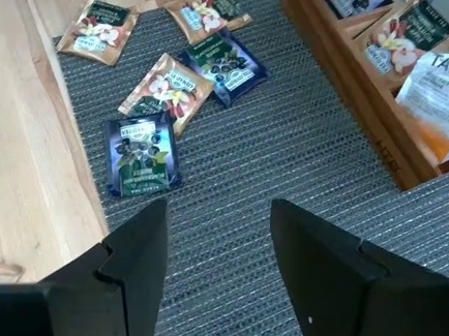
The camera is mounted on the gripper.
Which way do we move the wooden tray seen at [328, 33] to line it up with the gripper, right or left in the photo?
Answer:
Left.
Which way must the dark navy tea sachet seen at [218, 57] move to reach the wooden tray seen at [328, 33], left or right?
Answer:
Right.
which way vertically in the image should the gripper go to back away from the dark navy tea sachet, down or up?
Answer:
Down.
